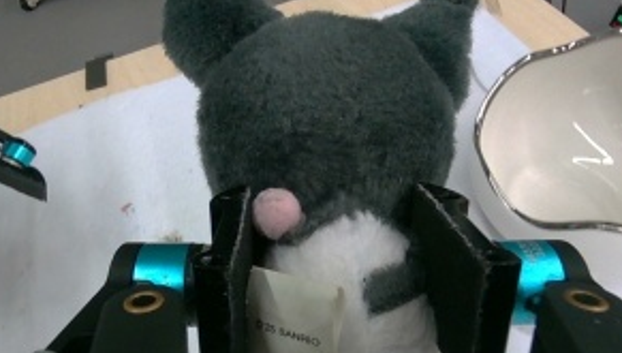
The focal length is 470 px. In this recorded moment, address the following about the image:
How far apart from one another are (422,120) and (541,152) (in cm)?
24.2

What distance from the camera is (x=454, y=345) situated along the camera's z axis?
0.084 m

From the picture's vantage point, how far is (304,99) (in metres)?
0.096

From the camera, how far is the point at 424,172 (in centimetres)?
10.5

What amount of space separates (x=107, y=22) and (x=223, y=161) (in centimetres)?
176.4

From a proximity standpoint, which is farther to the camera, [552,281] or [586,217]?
[586,217]

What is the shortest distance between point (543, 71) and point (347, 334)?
0.252 metres

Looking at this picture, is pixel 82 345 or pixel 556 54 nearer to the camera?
pixel 82 345

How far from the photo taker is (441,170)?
11.4 cm

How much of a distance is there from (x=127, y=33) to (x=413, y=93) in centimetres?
168.3

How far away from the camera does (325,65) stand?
0.099 meters

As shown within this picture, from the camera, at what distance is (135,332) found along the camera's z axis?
2.35 inches

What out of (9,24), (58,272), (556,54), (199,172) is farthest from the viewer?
(9,24)

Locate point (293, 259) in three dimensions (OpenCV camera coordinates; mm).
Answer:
(-4, 17, 94)

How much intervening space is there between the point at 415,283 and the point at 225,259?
0.041 meters

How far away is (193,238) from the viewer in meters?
0.318

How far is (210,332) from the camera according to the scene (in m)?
0.074

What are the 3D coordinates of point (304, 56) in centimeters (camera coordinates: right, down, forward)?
(-0.2, -2.5, 10.1)

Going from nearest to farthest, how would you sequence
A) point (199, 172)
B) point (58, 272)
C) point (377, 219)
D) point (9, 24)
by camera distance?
point (377, 219), point (58, 272), point (199, 172), point (9, 24)

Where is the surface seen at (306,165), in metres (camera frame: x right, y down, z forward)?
(-0.001, -0.002, 0.095)

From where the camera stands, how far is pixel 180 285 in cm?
7.7

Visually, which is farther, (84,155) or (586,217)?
(84,155)
